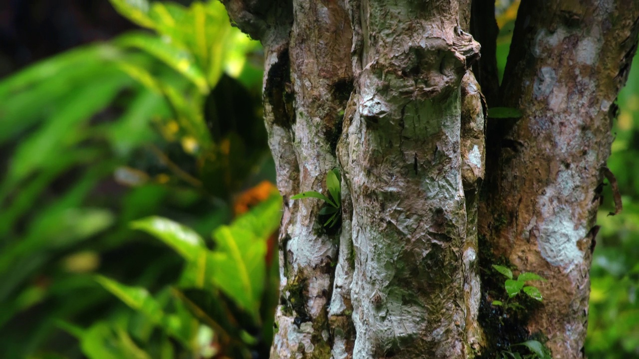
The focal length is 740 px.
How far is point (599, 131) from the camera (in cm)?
73.9
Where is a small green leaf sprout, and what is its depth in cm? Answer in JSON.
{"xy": [329, 202], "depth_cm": 71.4}
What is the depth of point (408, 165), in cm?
64.2
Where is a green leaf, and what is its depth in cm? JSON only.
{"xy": [145, 306], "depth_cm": 112.1}
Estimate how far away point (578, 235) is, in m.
0.746
